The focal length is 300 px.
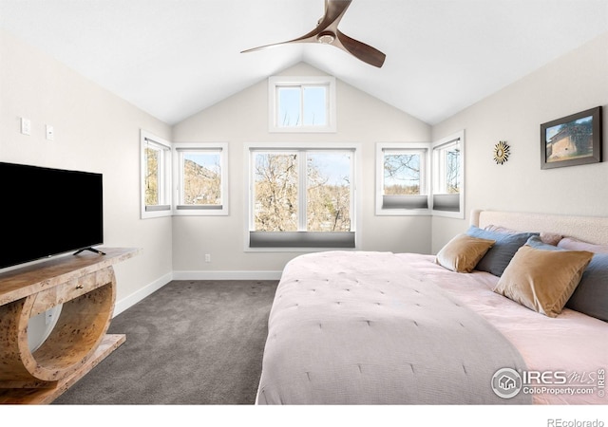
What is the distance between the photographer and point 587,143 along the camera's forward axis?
2.12 meters

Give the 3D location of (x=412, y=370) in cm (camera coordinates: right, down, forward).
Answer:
(39, 57, 107)

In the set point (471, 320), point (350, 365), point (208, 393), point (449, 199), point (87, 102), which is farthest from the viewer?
point (449, 199)

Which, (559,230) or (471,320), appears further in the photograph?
(559,230)

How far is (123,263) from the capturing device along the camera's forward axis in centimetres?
332

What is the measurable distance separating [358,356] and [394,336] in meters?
0.19

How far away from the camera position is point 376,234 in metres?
4.55

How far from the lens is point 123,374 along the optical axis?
2029 millimetres

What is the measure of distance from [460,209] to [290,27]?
9.83 feet

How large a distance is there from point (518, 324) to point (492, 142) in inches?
97.4

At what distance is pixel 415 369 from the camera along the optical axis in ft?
3.52

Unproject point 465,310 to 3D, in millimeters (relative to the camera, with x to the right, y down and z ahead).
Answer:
(794, 480, 1463)

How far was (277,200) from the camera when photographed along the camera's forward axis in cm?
463

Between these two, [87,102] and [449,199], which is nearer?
[87,102]

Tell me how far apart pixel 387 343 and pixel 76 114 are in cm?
314

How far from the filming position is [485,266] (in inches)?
90.9

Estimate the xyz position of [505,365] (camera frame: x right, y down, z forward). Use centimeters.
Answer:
(73, 55, 107)

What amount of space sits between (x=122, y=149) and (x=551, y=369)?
155 inches

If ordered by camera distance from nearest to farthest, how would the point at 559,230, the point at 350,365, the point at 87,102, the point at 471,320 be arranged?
the point at 350,365
the point at 471,320
the point at 559,230
the point at 87,102

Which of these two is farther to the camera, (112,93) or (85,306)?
(112,93)

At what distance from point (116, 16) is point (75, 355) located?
2514mm

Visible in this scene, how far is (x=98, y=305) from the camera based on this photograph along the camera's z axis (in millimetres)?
2316

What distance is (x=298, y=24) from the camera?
331 centimetres
